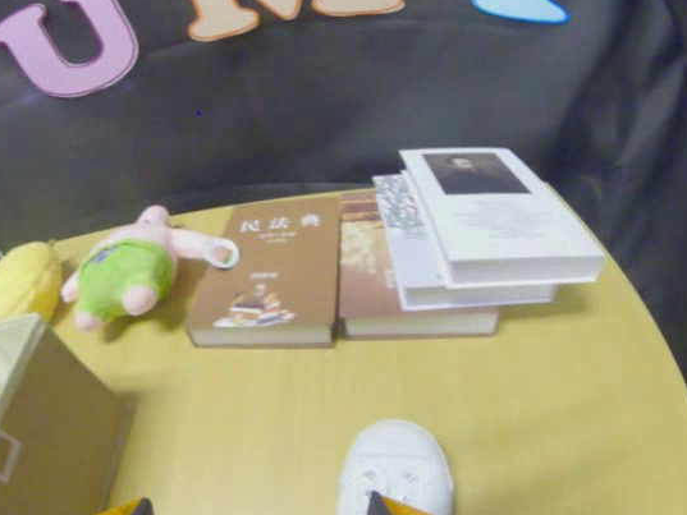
**Question:** distance from point 339,419 to the round wooden table at pixel 253,435, in cm? A rough figure will do.
**Answer:** About 8 centimetres.

**Question:** Compare point 338,272 with the round wooden table at pixel 253,435: which one is closer to the camera?
**Answer:** The round wooden table at pixel 253,435.

**Question:** Which sits further from the lens, point 69,199 or point 408,430?
**Answer:** Point 69,199.

**Question:** Could you figure out which of point 18,243 and point 358,422 is farther away?
**Answer:** Point 18,243.

**Question:** Distance of point 143,341 from the lens, in cm? A rough figure will do.
**Answer:** About 47 centimetres.

**Question:** Point 339,419 — depth, in cm? A rough figure will do.
**Answer:** About 36 centimetres.

**Question:** How far do you reckon point 338,272 is from point 408,430, in cm? A rough figure will do.
**Answer:** About 24 centimetres.

**Question:** What is the true 3D distance from point 18,243 to point 69,199, in cm? A rough figure will do.
**Answer:** About 22 centimetres.

